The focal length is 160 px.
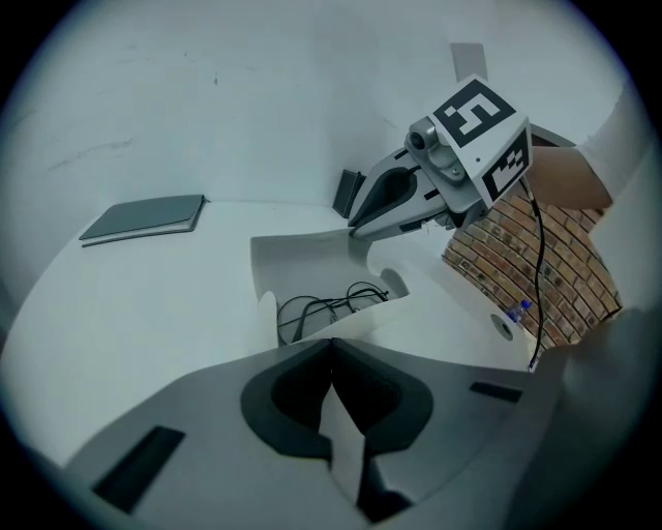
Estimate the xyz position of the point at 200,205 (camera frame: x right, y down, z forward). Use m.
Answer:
(-0.265, -0.119, 0.249)

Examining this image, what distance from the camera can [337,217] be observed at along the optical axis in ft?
1.350

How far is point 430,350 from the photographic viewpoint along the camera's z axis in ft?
0.469

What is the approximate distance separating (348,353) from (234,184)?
396 mm

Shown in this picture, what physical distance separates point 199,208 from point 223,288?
0.725ft

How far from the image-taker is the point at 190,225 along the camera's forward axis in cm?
18.9

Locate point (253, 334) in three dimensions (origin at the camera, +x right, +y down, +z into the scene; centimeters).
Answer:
(-6.3, 5.8, 11.4)

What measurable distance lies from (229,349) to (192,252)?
0.144m

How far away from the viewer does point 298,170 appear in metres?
0.357

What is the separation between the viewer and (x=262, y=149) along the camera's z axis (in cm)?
28.6

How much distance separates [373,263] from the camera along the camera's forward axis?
10.38 inches

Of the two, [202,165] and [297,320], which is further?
[202,165]

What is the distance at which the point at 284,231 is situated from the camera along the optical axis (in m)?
0.268

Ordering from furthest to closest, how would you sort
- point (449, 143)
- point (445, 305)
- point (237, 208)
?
1. point (237, 208)
2. point (445, 305)
3. point (449, 143)

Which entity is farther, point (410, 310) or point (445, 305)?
point (445, 305)

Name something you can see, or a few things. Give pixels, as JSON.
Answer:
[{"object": "glasses", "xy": [329, 303]}]

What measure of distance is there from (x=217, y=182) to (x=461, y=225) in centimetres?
43.6

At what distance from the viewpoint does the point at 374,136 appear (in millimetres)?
387
